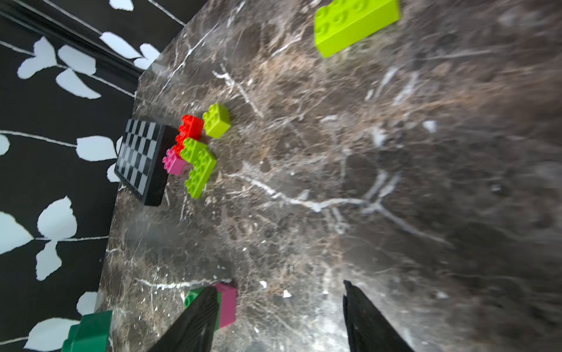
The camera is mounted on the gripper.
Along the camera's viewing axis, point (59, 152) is 53.1cm out.
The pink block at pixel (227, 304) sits 20.6cm from the camera.
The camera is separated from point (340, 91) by 17.6cm.
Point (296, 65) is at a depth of 21.5cm.
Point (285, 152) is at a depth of 20.4cm.
